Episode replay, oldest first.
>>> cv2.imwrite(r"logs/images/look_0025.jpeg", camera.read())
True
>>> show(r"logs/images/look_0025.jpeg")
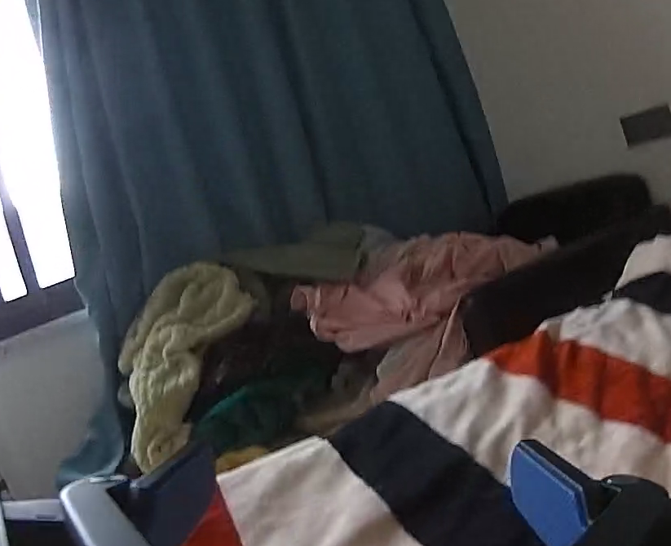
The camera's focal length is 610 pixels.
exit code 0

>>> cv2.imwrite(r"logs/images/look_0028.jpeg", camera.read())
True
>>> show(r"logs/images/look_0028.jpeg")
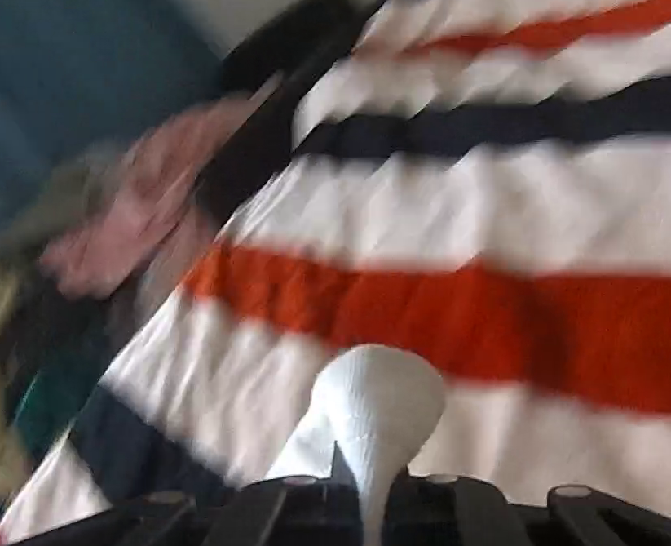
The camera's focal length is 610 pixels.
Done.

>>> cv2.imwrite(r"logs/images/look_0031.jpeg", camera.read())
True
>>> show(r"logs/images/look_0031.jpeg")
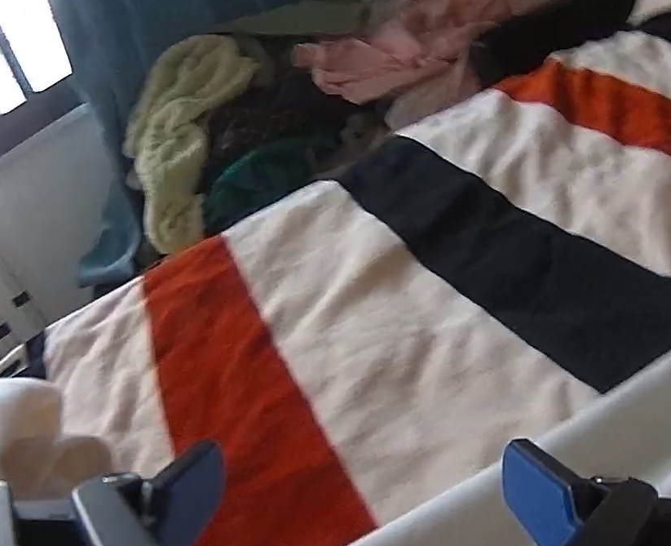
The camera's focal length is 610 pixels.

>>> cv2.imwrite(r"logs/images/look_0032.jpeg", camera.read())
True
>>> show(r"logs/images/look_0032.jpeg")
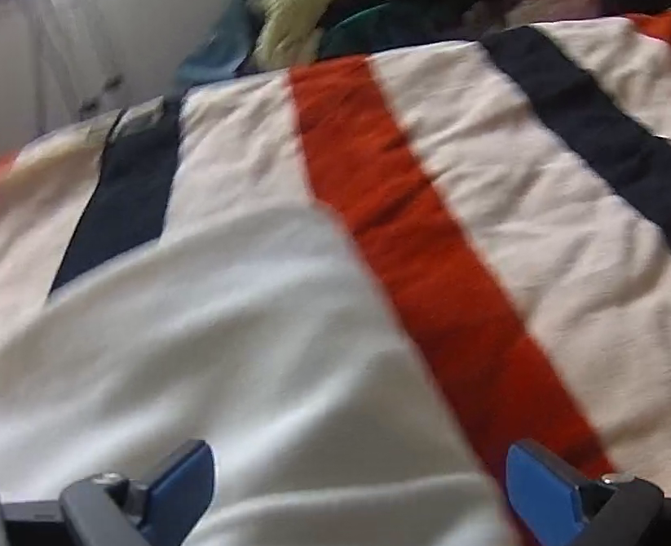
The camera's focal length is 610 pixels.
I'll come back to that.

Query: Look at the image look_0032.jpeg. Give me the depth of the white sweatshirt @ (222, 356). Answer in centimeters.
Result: From where the picture was taken, the white sweatshirt @ (222, 356) is about 25 cm away.
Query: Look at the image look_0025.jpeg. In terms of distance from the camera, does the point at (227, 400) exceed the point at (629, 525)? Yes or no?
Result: Yes.
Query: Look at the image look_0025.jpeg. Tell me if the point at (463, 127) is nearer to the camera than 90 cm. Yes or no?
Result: No.
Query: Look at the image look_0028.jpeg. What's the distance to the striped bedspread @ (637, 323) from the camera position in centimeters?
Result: Relative to the camera, the striped bedspread @ (637, 323) sits at a depth of 26 cm.
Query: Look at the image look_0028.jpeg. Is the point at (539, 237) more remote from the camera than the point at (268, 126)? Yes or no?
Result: No.
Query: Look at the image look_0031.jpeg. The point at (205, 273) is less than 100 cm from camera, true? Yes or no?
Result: Yes.
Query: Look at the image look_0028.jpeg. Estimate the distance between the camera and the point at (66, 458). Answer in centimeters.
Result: Measured from the camera, the point at (66, 458) is 52 cm away.
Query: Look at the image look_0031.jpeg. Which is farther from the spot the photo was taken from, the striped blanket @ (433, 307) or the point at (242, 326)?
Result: Of the striped blanket @ (433, 307) and the point at (242, 326), the more distant from the viewpoint is the point at (242, 326).
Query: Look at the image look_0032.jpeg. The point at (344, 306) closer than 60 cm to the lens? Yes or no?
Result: Yes.
